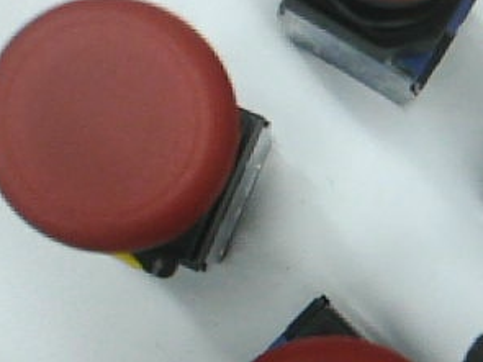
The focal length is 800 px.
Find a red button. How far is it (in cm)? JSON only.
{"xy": [108, 113], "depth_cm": 11.9}
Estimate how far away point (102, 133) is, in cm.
11.9
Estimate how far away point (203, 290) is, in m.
0.194
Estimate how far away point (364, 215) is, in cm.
19.5
